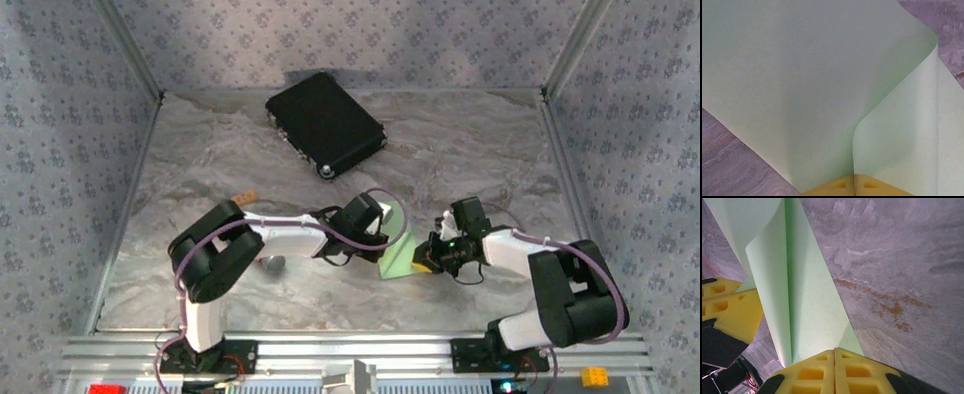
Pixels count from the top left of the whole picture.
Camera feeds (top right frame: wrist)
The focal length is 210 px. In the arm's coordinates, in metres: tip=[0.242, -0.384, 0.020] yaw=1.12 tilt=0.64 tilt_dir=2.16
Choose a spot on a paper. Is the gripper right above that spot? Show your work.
Paper: pixel (784, 60)
Spot straight below the gripper: (851, 185)
Gap right in the image ≈ -0.031 m
Gap up in the image ≈ 0.054 m
Image right, in the arm's axes = (cos(yaw), sin(yaw)) = (cos(1.12), sin(1.12)) = (0.436, 0.900)
Image up, in the arm's axes = (-sin(yaw), cos(yaw)) = (-0.900, 0.436)
Move = gap right × image right + gap up × image up = -0.031 × (0.436, 0.900) + 0.054 × (-0.900, 0.436) = (-0.062, -0.004) m
Target = tip + move = (0.242, -0.384) + (-0.062, -0.004) = (0.180, -0.388) m
Length of the move = √((-0.062)² + (-0.004)²) = 0.062 m
Lined up (within 0.02 m)? 0.062 ≥ 0.02, so no
